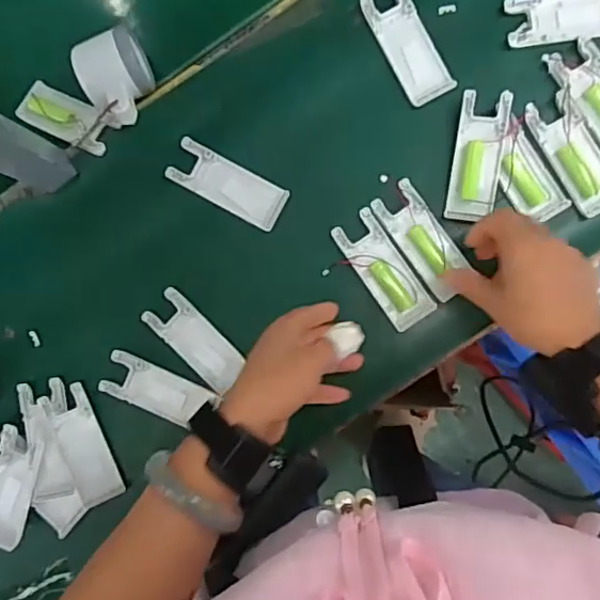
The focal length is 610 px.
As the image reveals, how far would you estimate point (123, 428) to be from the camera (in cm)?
55.9

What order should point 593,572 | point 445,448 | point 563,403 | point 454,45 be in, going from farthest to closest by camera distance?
point 445,448 → point 454,45 → point 563,403 → point 593,572

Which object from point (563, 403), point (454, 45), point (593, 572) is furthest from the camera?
point (454, 45)

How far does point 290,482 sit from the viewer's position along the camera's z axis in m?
0.421

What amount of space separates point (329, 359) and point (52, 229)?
0.294 m

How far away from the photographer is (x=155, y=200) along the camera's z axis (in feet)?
1.779

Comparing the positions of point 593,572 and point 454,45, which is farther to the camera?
point 454,45

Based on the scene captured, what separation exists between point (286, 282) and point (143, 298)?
0.129m

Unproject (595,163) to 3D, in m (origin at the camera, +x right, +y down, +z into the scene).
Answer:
(0.250, -0.115, 0.522)

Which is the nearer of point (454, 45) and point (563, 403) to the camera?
point (563, 403)

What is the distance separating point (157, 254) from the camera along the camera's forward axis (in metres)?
0.546

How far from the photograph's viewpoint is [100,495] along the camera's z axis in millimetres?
544

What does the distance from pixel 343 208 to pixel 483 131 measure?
0.433 ft

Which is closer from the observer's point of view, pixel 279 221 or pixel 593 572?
pixel 593 572

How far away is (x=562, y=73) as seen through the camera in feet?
1.723

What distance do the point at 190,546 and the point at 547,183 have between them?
1.321 ft

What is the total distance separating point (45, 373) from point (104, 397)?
0.057m

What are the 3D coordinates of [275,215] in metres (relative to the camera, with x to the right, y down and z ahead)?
(-0.021, -0.074, 0.537)

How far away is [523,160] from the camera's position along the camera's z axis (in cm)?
52.4

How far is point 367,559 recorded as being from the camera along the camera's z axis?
0.288 meters

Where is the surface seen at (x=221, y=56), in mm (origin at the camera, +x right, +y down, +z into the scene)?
(-70, -219, 552)

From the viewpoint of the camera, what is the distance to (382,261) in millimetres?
532

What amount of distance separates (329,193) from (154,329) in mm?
195
